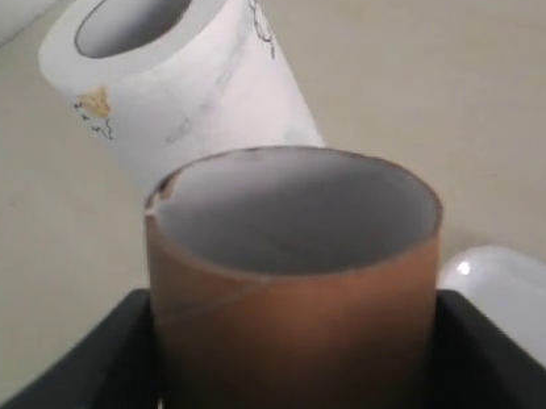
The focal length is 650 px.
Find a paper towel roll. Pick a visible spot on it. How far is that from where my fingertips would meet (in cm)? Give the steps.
Where the fingertips would meet: at (292, 336), depth ≈ 12.0 cm
Paper towel roll: at (167, 58), depth ≈ 21.2 cm
Forward = object depth - fingertip depth = 21.2 - 12.0 = 9.2 cm
Right of the fingertips ≈ -4.1 cm
Down from the fingertips ≈ -6.6 cm
Total distance = √(forward² + right² + down²) = √(9.2² + (-4.1)² + (-6.6)²) = 12.0 cm
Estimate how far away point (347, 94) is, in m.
0.549
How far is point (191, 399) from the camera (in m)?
0.097
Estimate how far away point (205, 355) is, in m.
0.091
